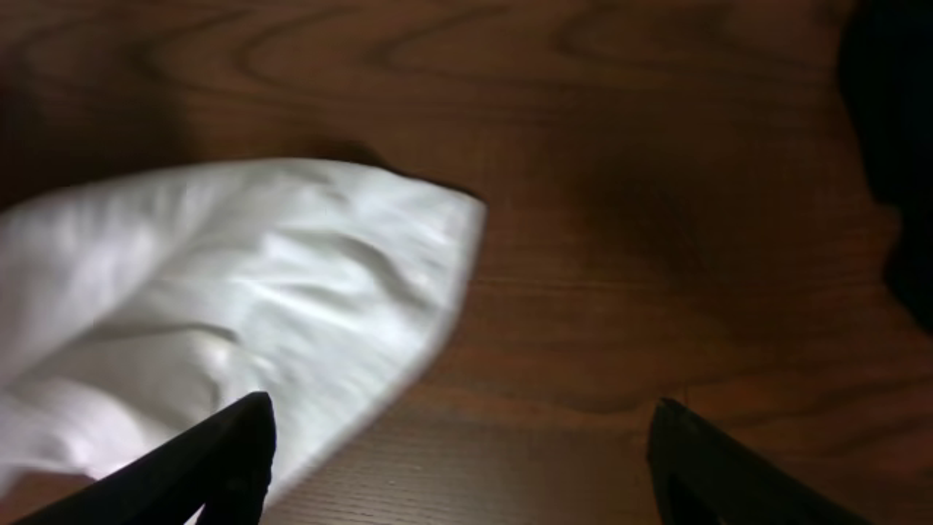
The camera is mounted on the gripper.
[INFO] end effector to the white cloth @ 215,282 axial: 0.199 m
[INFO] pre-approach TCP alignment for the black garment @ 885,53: right: 0.245 m, then up: 0.067 m
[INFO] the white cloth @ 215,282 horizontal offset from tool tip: left: 0.162 m
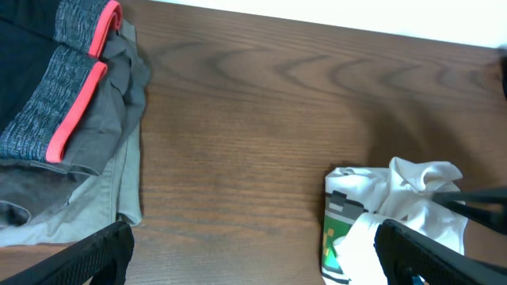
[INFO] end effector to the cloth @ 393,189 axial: 0.198 m
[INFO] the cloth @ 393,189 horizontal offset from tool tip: right: 0.177 m
